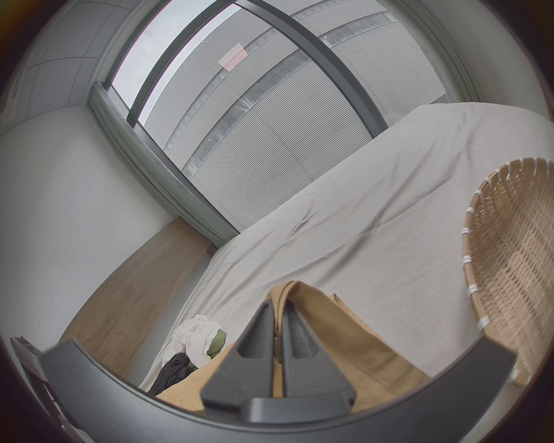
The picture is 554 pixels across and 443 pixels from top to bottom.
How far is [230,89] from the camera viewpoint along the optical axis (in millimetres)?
835

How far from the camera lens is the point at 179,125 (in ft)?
3.236

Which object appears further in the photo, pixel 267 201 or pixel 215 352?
pixel 267 201

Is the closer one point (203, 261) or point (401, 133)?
point (401, 133)

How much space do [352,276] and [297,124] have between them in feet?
3.337

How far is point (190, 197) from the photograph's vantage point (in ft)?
3.605

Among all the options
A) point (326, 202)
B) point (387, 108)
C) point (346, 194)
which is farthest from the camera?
point (387, 108)

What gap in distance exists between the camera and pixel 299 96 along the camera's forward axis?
32.39 inches

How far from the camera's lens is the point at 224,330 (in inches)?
14.99

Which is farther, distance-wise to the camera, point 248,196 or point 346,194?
point 248,196

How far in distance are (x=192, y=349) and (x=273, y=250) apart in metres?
0.430

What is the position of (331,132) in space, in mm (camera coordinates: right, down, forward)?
(384, -615, 901)

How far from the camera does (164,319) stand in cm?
69.9

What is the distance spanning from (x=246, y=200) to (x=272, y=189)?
235mm

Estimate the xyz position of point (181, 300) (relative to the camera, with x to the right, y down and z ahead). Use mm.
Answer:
(-665, 554, 878)

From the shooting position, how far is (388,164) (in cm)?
42.4

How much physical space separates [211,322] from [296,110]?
123.6 centimetres

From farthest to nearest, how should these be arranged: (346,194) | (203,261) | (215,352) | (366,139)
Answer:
(203,261)
(366,139)
(346,194)
(215,352)

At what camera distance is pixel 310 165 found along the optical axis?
1.013 meters

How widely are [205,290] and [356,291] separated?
0.769m

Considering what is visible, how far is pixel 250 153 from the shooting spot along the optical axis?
1042 millimetres

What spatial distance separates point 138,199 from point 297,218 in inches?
53.82

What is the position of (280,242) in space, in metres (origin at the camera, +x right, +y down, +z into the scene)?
(0.016, 0.078, 0.576)
